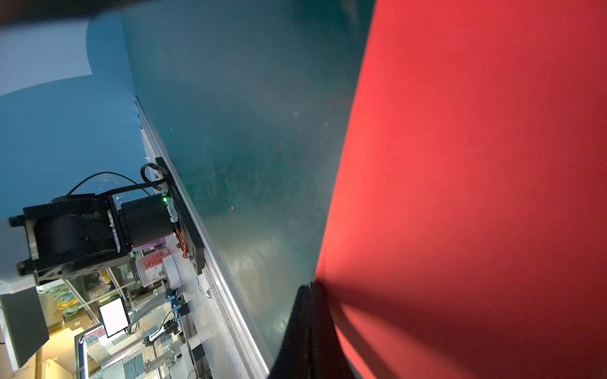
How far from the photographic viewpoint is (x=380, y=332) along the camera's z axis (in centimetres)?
7.7

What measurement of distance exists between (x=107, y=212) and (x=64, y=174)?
36.5 centimetres

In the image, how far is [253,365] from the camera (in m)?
0.213

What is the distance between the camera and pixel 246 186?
12.6cm

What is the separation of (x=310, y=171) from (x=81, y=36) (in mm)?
554

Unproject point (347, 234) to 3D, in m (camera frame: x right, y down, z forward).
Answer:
(0.015, 0.020, 0.075)

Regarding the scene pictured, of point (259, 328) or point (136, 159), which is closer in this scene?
point (259, 328)

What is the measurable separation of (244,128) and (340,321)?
95 millimetres

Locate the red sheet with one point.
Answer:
(476,165)

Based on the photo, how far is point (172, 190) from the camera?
12.52 inches

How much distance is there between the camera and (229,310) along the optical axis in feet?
0.776

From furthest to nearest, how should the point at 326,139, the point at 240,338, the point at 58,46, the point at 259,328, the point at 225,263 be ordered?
the point at 58,46 → the point at 240,338 → the point at 225,263 → the point at 259,328 → the point at 326,139

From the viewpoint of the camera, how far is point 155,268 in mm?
644

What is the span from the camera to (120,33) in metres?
0.404

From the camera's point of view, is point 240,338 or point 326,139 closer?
point 326,139

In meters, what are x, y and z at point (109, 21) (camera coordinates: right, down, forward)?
(-0.361, -0.264, 0.388)

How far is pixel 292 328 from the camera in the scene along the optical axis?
6.9cm

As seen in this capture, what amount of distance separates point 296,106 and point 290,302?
100 millimetres
